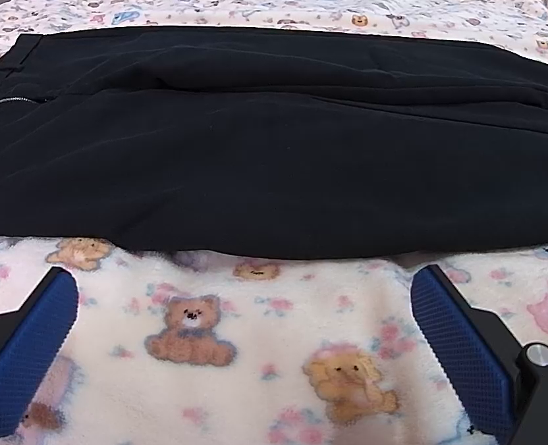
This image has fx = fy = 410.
(1) how far away is pixel (x=12, y=426) from the camera in this shot
I need it in mm.
Solution: Approximately 66 millimetres.
(2) Compare pixel (x=82, y=132) with pixel (x=311, y=76): which one is closer to the camera?
Solution: Pixel (x=82, y=132).
(3) Pixel (x=515, y=89) is it farther from camera than pixel (x=100, y=237)?
Solution: Yep.
(4) Estimate depth: pixel (x=112, y=212). I need it in mm.
Solution: Approximately 196 millimetres.
(5) Length of the straight line joining pixel (x=440, y=294) and pixel (x=100, y=237), in mm?
Solution: Approximately 159 millimetres.
(6) Tell me how far into the scene pixel (x=440, y=294) sits, measured from the camera. I need it in mm.
Solution: Approximately 102 millimetres.
